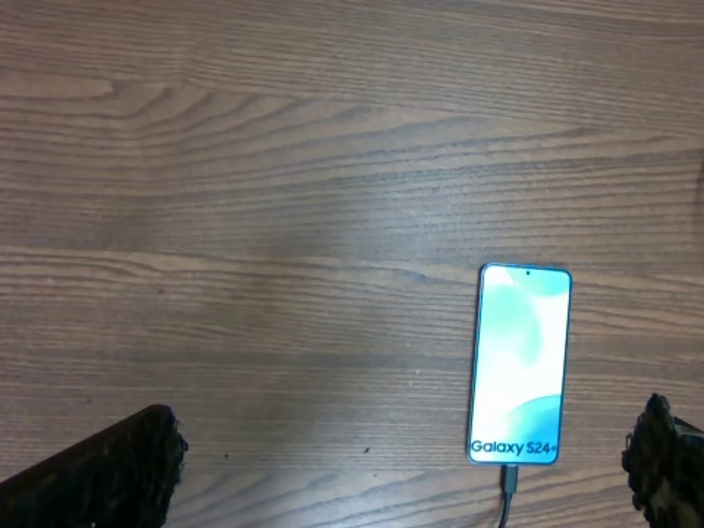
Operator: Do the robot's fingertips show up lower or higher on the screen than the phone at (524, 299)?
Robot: lower
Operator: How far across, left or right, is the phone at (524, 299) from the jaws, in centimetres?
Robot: right 8.8
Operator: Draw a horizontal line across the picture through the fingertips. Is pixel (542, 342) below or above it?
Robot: above
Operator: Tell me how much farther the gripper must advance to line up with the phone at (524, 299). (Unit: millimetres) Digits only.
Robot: 257
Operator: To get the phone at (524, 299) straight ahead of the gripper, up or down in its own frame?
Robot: down
